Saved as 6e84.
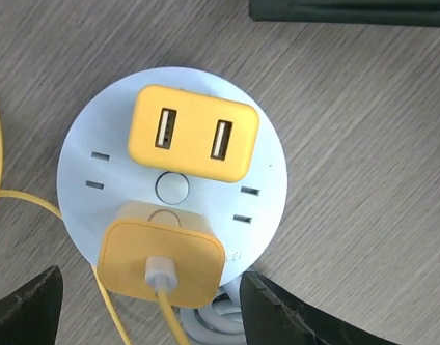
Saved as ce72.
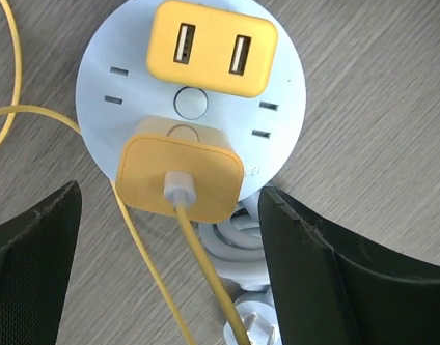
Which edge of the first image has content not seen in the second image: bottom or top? top
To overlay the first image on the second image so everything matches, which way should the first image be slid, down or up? up
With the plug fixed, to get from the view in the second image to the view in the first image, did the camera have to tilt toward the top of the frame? yes
